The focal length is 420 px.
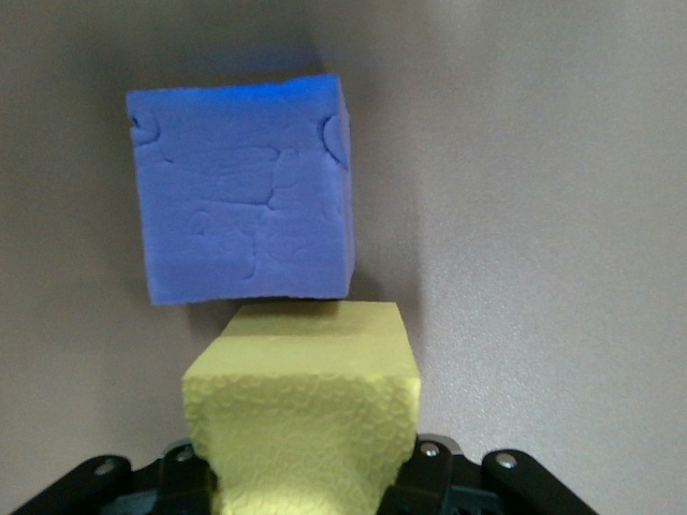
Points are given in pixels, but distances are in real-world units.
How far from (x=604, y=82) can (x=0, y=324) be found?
0.28 meters

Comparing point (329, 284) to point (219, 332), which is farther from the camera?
point (219, 332)

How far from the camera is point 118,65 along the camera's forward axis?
0.17 m

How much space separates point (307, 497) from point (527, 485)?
55mm

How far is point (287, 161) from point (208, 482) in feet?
0.27

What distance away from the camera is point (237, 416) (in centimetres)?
10.4

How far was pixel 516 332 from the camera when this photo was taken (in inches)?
6.85

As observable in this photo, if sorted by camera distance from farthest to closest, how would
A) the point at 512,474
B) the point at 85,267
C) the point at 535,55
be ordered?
1. the point at 85,267
2. the point at 535,55
3. the point at 512,474

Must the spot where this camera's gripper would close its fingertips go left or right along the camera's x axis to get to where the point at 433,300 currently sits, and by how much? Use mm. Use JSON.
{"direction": "right", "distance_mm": 47}

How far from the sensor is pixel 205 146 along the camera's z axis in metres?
0.12

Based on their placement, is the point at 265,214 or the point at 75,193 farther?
the point at 75,193

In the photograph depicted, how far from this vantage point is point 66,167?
17.7 centimetres

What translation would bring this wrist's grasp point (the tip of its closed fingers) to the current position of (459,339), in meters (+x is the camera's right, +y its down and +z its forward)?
(0.059, -0.026, 0.012)

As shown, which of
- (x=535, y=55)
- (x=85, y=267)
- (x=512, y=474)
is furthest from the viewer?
(x=85, y=267)

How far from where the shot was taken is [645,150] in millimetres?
162

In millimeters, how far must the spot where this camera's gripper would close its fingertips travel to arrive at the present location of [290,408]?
65

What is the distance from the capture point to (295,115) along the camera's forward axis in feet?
0.37

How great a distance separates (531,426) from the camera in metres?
0.18

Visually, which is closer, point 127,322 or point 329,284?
point 329,284

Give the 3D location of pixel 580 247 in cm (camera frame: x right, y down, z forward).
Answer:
(9.5, -0.5, 16.8)

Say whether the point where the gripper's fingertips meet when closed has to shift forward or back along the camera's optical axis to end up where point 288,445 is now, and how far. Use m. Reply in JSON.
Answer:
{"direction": "back", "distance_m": 0.059}

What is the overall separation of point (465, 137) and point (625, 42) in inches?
2.71

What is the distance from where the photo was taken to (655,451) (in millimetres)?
176

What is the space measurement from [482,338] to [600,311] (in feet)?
0.16

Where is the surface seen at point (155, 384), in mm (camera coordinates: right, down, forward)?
(-86, 56, 185)

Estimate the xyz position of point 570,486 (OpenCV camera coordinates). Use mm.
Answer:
(99, 100, 181)

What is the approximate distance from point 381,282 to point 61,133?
0.493 feet
